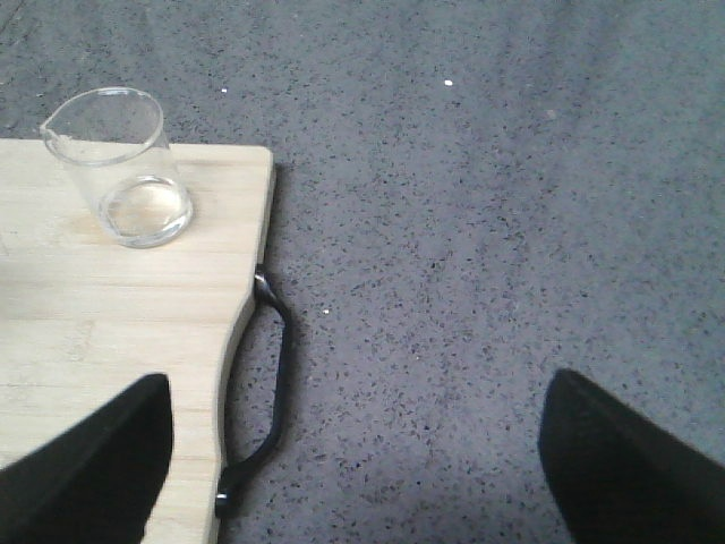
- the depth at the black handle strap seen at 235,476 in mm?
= 211
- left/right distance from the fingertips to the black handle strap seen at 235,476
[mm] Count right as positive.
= -50
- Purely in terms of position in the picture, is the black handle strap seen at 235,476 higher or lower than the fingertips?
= lower
